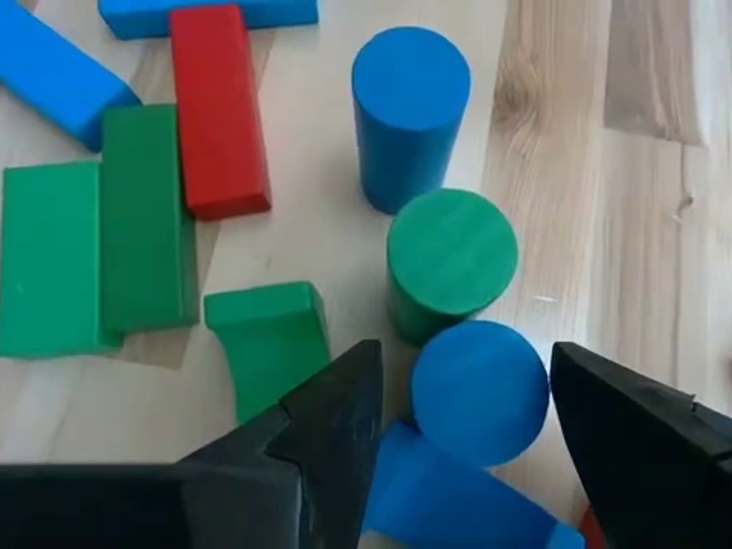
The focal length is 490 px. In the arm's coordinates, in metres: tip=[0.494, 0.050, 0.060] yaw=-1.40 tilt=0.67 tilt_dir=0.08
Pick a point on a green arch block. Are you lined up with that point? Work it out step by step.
Green arch block: pixel (270, 343)
Going straight down, the gripper lands at: (482, 360)
Error right in the image ≈ -0.056 m
Error up in the image ≈ 0.010 m
Image right, in the arm's axes = (cos(yaw), sin(yaw)) = (cos(-1.40), sin(-1.40)) = (0.170, -0.985)
Image up, in the arm's axes = (-sin(yaw), cos(yaw)) = (0.985, 0.170)
Move = error right × image right + error up × image up = -0.056 × (0.170, -0.985) + 0.010 × (0.985, 0.170) = (0.000, 0.057) m
New position = tip + move = (0.494, 0.050) + (0.000, 0.057) = (0.494, 0.107) m
Length of the move = √(0.000² + 0.057²) = 0.057 m
Lined up (within 0.02 m)? 0.057 ≥ 0.02, so no
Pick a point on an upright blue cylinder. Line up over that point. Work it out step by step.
Upright blue cylinder: pixel (481, 394)
Going straight down, the gripper lands at: (482, 360)
Error right in the image ≈ -0.001 m
Error up in the image ≈ -0.008 m
Image right, in the arm's axes = (cos(yaw), sin(yaw)) = (cos(-1.40), sin(-1.40)) = (0.170, -0.985)
Image up, in the arm's axes = (-sin(yaw), cos(yaw)) = (0.985, 0.170)
Move = error right × image right + error up × image up = -0.001 × (0.170, -0.985) + (-0.008) × (0.985, 0.170) = (-0.008, 0.000) m
New position = tip + move = (0.494, 0.050) + (-0.008, 0.000) = (0.486, 0.050) m
Length of the move = √((-0.008)² + 0.000²) = 0.008 m
Lined up before moving (within 0.02 m)? 0.008 < 0.02, so yes
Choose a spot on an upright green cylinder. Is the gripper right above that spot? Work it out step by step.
Upright green cylinder: pixel (453, 260)
Going straight down, the gripper lands at: (482, 360)
Error right in the image ≈ -0.006 m
Error up in the image ≈ 0.021 m
Image right, in the arm's axes = (cos(yaw), sin(yaw)) = (cos(-1.40), sin(-1.40)) = (0.170, -0.985)
Image up, in the arm's axes = (-sin(yaw), cos(yaw)) = (0.985, 0.170)
Move = error right × image right + error up × image up = -0.006 × (0.170, -0.985) + 0.021 × (0.985, 0.170) = (0.020, 0.009) m
New position = tip + move = (0.494, 0.050) + (0.020, 0.009) = (0.514, 0.059) m
Length of the move = √(0.020² + 0.009²) = 0.022 m
Lined up (within 0.02 m)? 0.022 ≥ 0.02, so no
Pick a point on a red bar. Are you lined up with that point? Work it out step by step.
Red bar: pixel (218, 130)
Going straight down, the gripper lands at: (482, 360)
Error right in the image ≈ -0.080 m
Error up in the image ≈ 0.080 m
Image right, in the arm's axes = (cos(yaw), sin(yaw)) = (cos(-1.40), sin(-1.40)) = (0.170, -0.985)
Image up, in the arm's axes = (-sin(yaw), cos(yaw)) = (0.985, 0.170)
Move = error right × image right + error up × image up = -0.080 × (0.170, -0.985) + 0.080 × (0.985, 0.170) = (0.065, 0.092) m
New position = tip + move = (0.494, 0.050) + (0.065, 0.092) = (0.559, 0.142) m
Length of the move = √(0.065² + 0.092²) = 0.113 m
Lined up (within 0.02 m)? 0.113 ≥ 0.02, so no
